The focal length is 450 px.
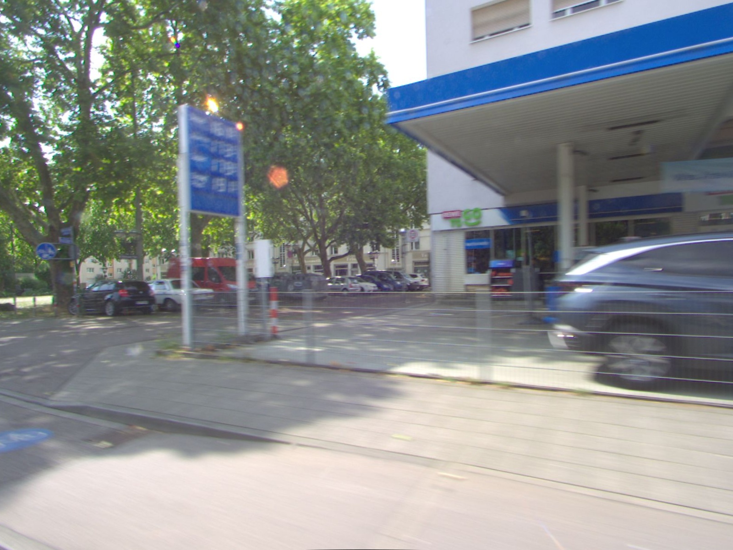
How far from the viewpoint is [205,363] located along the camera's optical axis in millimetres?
6950

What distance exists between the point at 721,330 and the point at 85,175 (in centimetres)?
2178

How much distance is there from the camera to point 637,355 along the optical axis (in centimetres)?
487

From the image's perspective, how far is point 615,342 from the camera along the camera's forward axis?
4.95 meters

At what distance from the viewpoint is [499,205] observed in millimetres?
19040

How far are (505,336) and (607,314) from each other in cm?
473

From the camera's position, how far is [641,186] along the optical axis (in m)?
16.5

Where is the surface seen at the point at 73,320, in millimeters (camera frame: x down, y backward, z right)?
(1538, -15698, -10323)

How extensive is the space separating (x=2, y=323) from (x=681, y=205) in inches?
946

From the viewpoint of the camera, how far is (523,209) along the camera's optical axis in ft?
60.8

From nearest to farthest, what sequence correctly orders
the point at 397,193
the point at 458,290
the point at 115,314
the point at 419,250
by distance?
the point at 115,314, the point at 458,290, the point at 397,193, the point at 419,250

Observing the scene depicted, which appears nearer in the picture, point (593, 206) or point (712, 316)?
point (712, 316)

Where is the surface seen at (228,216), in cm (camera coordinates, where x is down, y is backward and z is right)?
(-113, -902, -277)

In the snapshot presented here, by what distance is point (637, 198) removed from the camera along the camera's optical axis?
1663cm

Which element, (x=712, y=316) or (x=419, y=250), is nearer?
(x=712, y=316)

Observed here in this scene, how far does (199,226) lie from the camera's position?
28.4m

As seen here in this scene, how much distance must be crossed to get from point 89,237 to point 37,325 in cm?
5458

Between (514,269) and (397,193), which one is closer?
(514,269)

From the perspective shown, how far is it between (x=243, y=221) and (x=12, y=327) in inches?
423

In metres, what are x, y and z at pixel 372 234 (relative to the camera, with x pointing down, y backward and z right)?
(-3.19, -37.10, 0.46)

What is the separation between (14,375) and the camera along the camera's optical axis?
290 inches

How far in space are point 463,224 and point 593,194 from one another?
5088mm

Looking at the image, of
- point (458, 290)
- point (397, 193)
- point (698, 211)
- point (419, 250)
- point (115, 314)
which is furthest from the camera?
point (419, 250)
